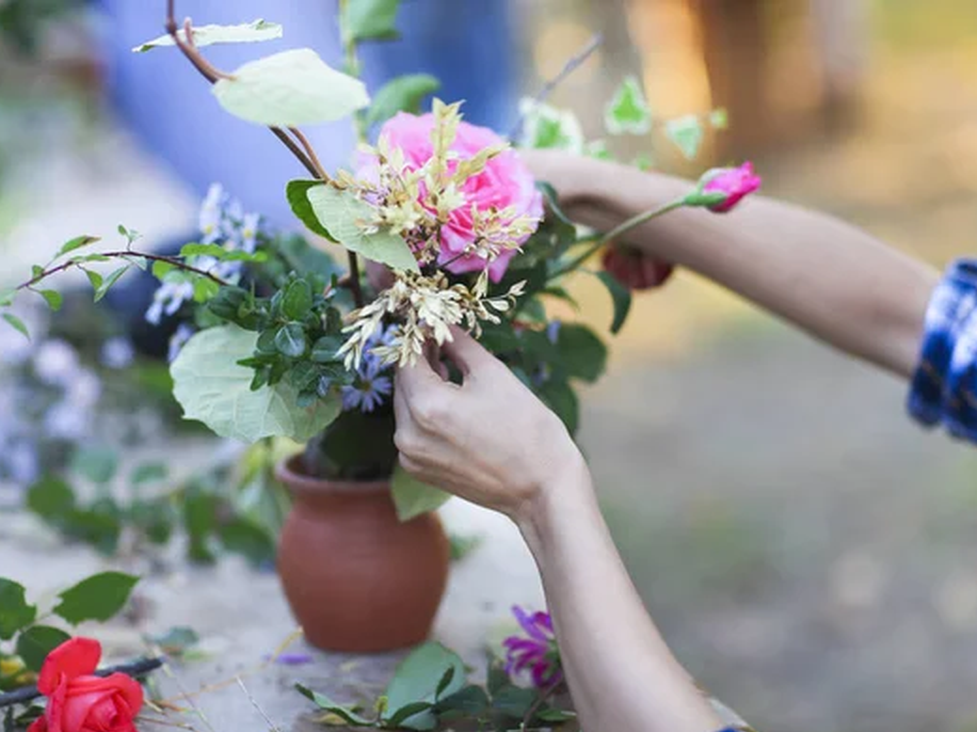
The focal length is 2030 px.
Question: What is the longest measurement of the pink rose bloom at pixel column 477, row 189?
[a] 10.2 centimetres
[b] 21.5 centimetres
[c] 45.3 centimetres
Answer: a

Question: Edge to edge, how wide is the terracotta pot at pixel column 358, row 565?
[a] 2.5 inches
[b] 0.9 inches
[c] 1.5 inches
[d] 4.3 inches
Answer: d

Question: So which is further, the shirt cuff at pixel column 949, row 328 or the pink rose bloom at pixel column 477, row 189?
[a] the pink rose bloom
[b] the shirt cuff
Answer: b

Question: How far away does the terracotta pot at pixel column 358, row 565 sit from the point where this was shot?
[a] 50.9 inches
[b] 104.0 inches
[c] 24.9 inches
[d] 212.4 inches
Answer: a

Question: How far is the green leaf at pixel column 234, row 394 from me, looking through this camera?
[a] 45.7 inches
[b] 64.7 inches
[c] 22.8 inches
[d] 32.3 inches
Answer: a

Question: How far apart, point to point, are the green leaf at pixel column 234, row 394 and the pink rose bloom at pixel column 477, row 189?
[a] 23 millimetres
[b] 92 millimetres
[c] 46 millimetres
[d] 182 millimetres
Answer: d

